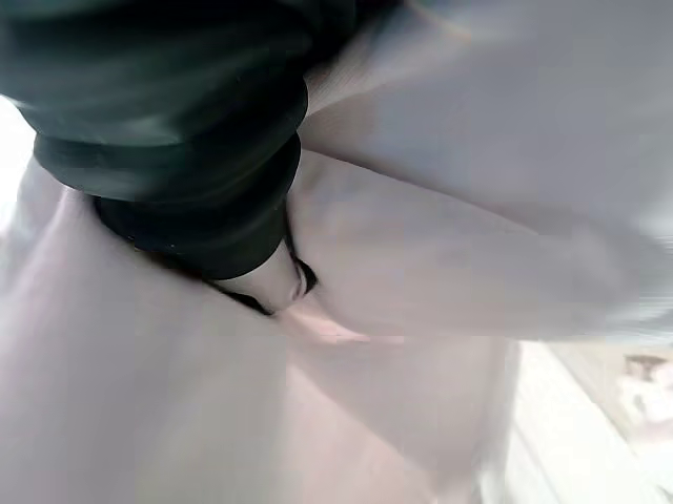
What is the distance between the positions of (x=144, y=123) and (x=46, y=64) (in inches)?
0.55

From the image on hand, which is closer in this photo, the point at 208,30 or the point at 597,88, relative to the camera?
the point at 208,30

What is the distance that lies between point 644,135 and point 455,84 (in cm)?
4.3

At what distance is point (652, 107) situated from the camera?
0.216 feet

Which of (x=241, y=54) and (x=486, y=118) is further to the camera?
(x=486, y=118)

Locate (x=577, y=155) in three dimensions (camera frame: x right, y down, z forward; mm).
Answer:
(59, -26, 77)

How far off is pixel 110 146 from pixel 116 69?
0.02 metres

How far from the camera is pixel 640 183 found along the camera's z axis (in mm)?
78

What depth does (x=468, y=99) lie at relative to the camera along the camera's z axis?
0.230 feet

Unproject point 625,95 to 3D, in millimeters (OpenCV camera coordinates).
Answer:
(60, -34, 66)

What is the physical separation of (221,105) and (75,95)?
0.02 m

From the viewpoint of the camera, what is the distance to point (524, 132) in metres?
0.07

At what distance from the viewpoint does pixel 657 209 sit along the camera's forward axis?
81 millimetres

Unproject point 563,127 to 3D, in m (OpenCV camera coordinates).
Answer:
(0.052, -0.031, 0.073)

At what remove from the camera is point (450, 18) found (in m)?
0.06

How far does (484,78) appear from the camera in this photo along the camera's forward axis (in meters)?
0.07

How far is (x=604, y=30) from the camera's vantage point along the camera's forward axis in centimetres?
5.8

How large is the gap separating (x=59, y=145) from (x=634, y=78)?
0.364 feet

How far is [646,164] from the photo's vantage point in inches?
2.96
